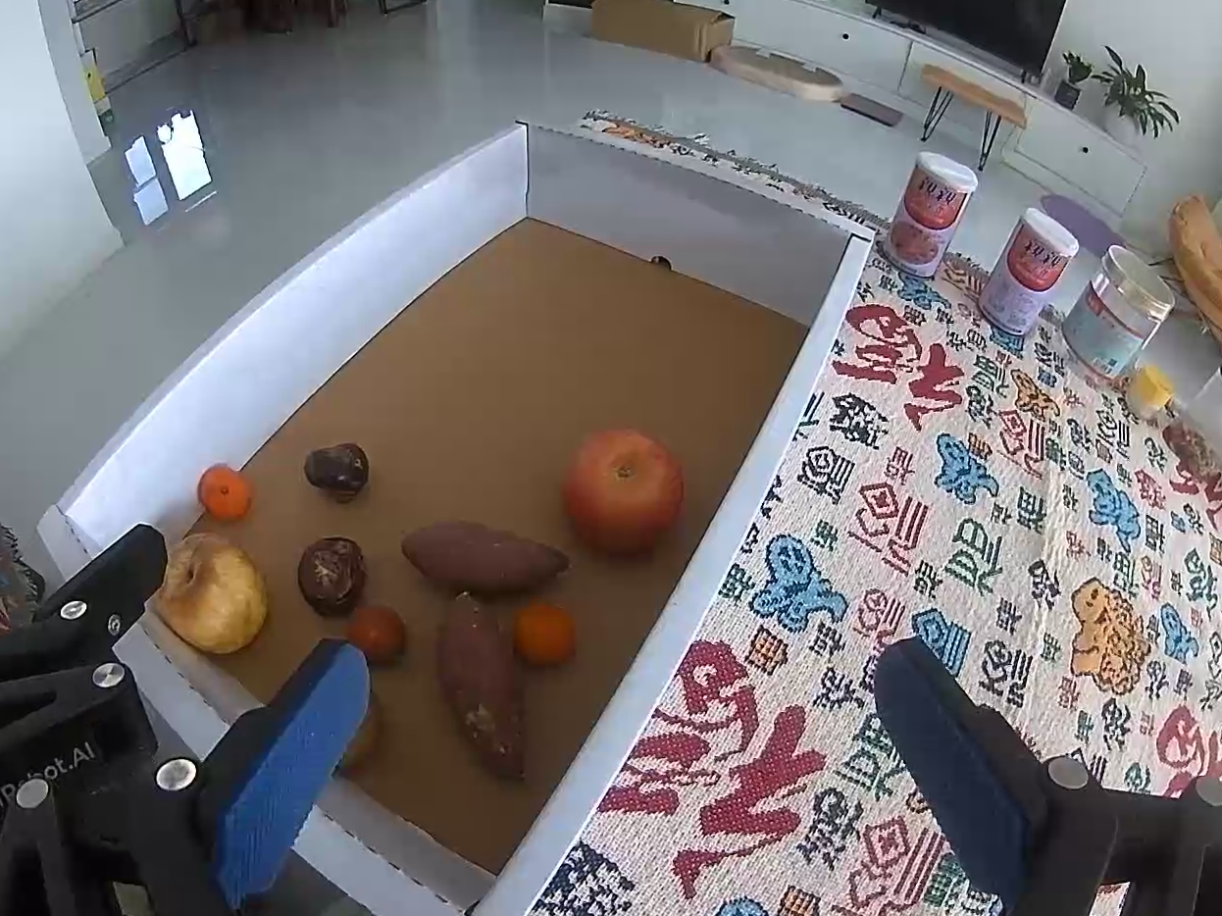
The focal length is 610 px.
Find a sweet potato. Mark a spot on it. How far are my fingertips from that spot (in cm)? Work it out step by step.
Where the fingertips would meet: pixel (622, 637), depth: about 12.9 cm
Sweet potato: pixel (483, 558), depth: about 31.4 cm
Forward = object depth - fingertip depth = 31.4 - 12.9 = 18.5 cm
Right of the fingertips: about -7.2 cm
Down from the fingertips: about 1.0 cm
Distance = sqrt(forward^2 + right^2 + down^2) = sqrt(18.5^2 + (-7.2)^2 + 1.0^2) = 19.9 cm
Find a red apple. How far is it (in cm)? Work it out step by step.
Location: (624, 489)
Edges: (591, 548), (653, 439)
Size in the image = sqrt((653 - 591)^2 + (548 - 439)^2) = 125 px
Actual size: about 7.0 cm
Distance from the camera = focal length * actual size / size in the image = 610 * 7.0 / 125 = 34.2 cm
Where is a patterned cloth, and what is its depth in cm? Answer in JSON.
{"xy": [1050, 580], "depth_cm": 35.9}
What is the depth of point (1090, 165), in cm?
181.4
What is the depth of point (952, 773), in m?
0.07
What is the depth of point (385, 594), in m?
0.33
